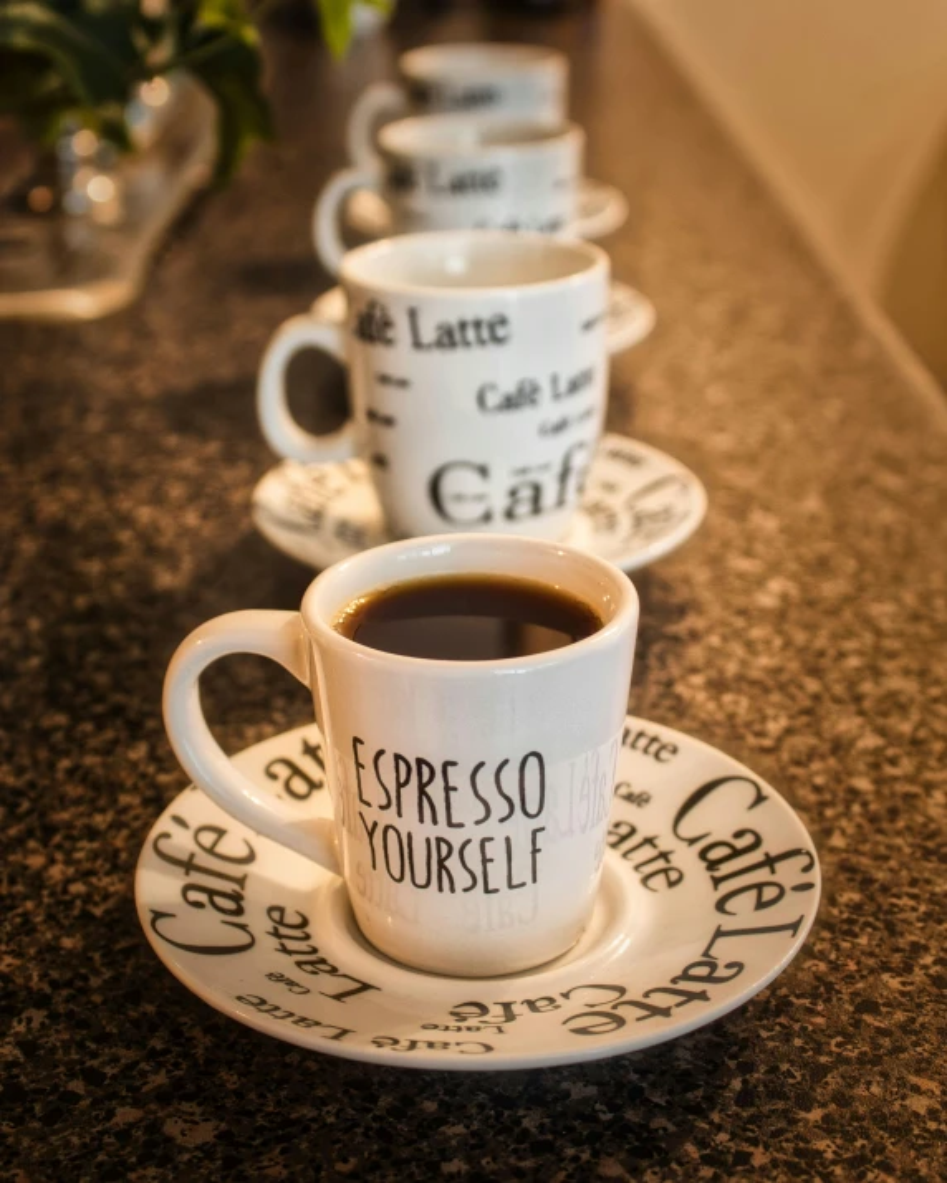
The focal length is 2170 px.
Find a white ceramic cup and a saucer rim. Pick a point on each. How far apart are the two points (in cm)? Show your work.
White ceramic cup: at (439, 756), depth: about 40.8 cm
Saucer rim: at (510, 1056), depth: about 38.2 cm
Offset across the image: about 5.2 cm
Depth offset = 40.8 - 38.2 = 2.6 cm
Total distance = sqrt(offset across the image^2 + depth offset^2) = sqrt(5.2^2 + 2.6^2) = 5.8 cm
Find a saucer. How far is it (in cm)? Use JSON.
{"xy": [576, 1006], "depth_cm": 41.0}
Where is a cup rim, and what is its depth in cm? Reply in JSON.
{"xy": [469, 665], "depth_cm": 40.1}
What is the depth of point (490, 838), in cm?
41.6
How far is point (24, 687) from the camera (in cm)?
55.2
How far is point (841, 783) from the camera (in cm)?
50.3
